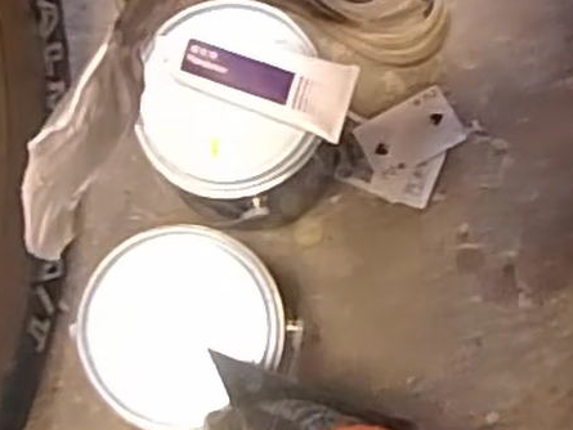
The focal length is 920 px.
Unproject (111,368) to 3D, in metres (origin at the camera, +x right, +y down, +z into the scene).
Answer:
(-0.123, 0.108, 0.637)

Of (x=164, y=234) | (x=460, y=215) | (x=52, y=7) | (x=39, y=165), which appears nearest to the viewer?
(x=39, y=165)

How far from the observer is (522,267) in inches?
30.63

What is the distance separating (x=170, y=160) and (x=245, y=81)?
0.08m

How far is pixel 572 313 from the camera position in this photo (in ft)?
2.50

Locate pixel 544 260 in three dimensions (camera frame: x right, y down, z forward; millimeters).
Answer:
(218, 39, 776)

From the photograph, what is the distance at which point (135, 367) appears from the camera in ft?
2.09

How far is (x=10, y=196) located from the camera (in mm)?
710

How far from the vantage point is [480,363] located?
0.77m

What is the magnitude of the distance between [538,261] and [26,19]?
0.46 m

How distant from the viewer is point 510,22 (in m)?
0.82

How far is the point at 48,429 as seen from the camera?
2.557ft

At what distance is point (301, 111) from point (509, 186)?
233 mm

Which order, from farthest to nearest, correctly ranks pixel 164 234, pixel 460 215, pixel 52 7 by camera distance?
1. pixel 460 215
2. pixel 52 7
3. pixel 164 234

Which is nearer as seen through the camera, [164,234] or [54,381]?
[164,234]

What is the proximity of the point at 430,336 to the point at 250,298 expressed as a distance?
0.20 m

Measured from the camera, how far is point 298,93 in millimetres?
655

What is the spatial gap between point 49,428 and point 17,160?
23.5cm

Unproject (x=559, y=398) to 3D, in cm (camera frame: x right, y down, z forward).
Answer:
(22.4, 15.0, 74.7)

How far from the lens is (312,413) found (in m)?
0.52

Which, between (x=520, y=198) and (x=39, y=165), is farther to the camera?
(x=520, y=198)

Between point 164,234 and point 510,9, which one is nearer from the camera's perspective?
point 164,234

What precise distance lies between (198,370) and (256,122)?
0.590 feet
